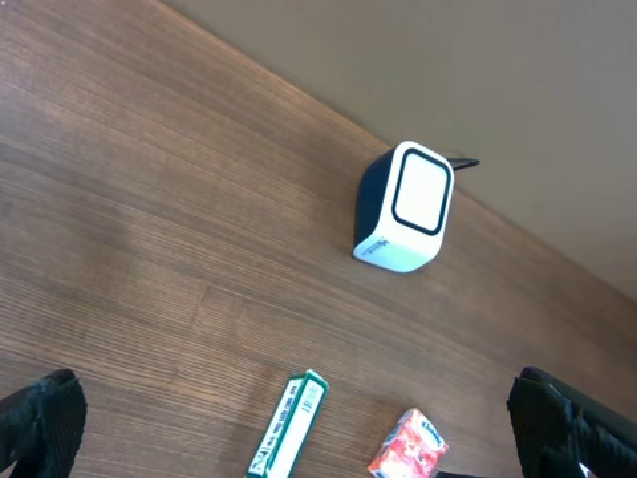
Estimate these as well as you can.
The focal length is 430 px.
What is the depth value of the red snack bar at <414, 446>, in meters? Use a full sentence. The red snack bar at <414, 446> has a depth from the camera of 0.409 m.
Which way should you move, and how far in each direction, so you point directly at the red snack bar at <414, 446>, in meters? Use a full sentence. In the wrist camera view, aligning the jaws with the red snack bar at <414, 446> takes a move of 0.110 m right and 0.285 m down.
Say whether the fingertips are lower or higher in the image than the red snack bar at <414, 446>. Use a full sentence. The fingertips are higher in the image.
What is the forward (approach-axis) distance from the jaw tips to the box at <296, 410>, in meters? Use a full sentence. Looking down the gripper's axis, the fingertips are behind the box at <296, 410> by 0.185 m.
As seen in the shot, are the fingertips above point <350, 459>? Yes.
